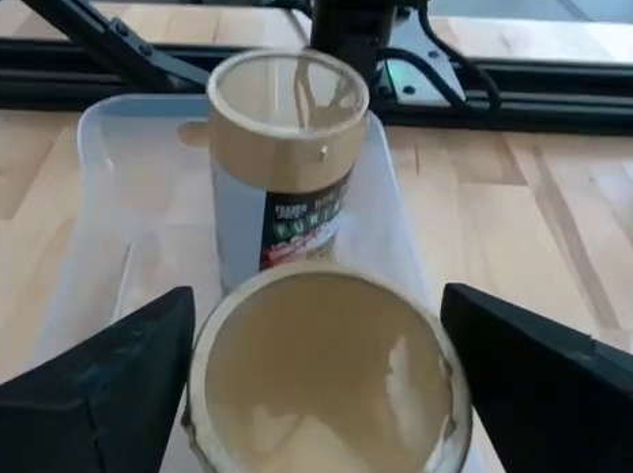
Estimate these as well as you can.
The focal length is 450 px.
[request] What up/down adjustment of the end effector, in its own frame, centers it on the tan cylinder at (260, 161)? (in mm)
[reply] up 25 millimeters
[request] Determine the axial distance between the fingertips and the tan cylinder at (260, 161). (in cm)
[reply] 6.3 centimeters
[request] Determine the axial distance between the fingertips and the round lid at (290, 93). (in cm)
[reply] 8.8 centimeters
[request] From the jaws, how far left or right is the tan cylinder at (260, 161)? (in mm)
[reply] left 15 millimeters
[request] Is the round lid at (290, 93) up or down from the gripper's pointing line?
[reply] up
